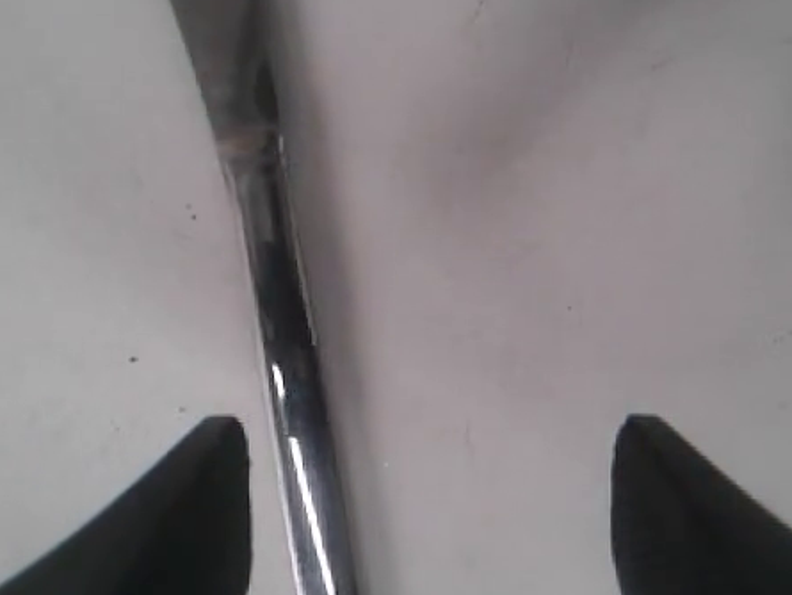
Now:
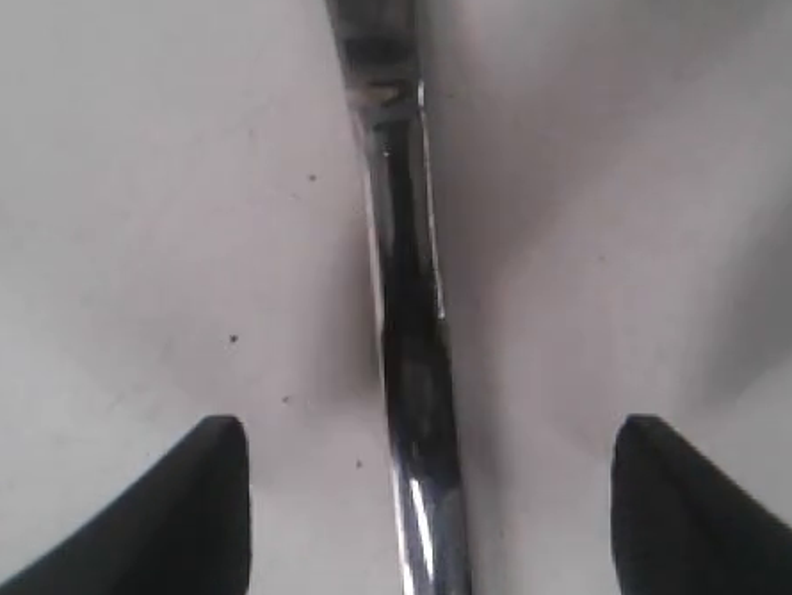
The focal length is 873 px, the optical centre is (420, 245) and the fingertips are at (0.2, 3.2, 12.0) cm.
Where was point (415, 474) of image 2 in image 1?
[299, 470]
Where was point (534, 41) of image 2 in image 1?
[380, 94]
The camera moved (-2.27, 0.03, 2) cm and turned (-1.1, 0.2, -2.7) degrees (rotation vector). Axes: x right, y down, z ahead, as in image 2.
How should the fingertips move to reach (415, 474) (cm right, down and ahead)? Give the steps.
Match in image 1: (299, 470)
Lens distortion: small
Without the rotation = (299, 470) rotated by (1.1, -0.2, 2.7) degrees = (286, 446)
Disparity in x = 286 - 415 = -129 px
Pixels from centre = 286 - 420 = -134 px
Depth = (focal length * move right - pixels from centre * move ahead) / disparity = (873 * (-2.27) - (-134) * 2) / (-129) = (-1981.71 - (-268)) / (-129) = -1713.71 / (-129) = 13.3 cm
Right of the camera = (x - centre x) * depth / focal length = (415 - 420) * 13.3 / 873 = -0.1 cm
Down from the camera = (y - centre y) * depth / focal length = (474 - 245) * 13.3 / 873 = 3.5 cm
From the fingertips = (right, down, depth) - fingertips = (-0.1, 3.5, 13.3) - (0.2, 3.2, 12.0) = (-0.3, 0.3, 1.3) cm
Is that point where the fingertips would close? maybe
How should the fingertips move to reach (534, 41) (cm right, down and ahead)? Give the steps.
Match in image 1: (380, 94)
Lens distortion: small
Without the rotation = (380, 94) rotated by (1.1, -0.2, 2.7) degrees = (384, 75)
Disparity in x = 384 - 534 = -150 px
Pixels from centre = 384 - 420 = -36 px
Depth = (focal length * move right - pixels from centre * move ahead) / disparity = (873 * (-2.27) - (-36) * 2) / (-150) = (-1981.71 - (-72)) / (-150) = -1909.71 / (-150) = 12.7 cm
Right of the camera = (x - centre x) * depth / focal length = (534 - 420) * 12.7 / 873 = 1.7 cm
Down from the camera = (y - centre y) * depth / focal length = (41 - 245) * 12.7 / 873 = -3.0 cm
From the fingertips = (right, down, depth) - fingertips = (1.7, -3.0, 12.7) - (0.2, 3.2, 12.0) = (1.5, -6.2, 0.7) cm
Is that point where the fingertips would close? no
